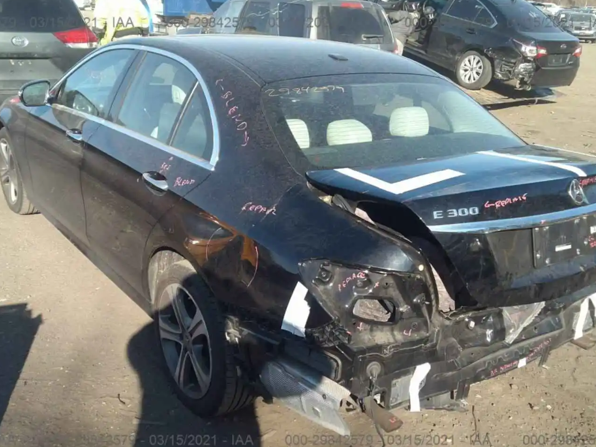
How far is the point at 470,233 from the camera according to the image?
2.49 meters

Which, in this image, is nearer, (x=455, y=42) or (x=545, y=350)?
(x=545, y=350)

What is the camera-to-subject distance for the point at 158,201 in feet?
10.7

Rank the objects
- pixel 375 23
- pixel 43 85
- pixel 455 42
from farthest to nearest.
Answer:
pixel 455 42 > pixel 375 23 > pixel 43 85

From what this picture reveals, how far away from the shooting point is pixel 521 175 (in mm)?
2764

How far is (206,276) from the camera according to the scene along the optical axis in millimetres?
2953

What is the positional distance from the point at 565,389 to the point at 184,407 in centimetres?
210

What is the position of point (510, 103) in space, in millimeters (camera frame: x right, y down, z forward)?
(3882, -2183, 12374)

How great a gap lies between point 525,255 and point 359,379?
86 cm

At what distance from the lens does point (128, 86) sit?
12.8 ft

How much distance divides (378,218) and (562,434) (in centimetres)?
163

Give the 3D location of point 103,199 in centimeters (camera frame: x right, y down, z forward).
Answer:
(-113, -14, 380)

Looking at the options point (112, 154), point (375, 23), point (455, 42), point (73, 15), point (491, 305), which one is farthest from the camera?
point (455, 42)

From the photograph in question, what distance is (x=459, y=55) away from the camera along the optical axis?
484 inches

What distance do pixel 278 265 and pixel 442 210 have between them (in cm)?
65

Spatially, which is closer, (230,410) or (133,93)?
(230,410)

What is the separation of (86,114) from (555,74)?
9653mm

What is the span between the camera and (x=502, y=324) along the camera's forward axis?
9.12ft

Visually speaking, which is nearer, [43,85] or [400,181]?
[400,181]

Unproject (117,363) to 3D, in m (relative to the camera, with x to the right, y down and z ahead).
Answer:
(-1.04, 0.80, 3.71)

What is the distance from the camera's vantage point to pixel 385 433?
3123 millimetres

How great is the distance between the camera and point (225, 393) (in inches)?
117

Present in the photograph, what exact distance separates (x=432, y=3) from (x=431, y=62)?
44.3 inches
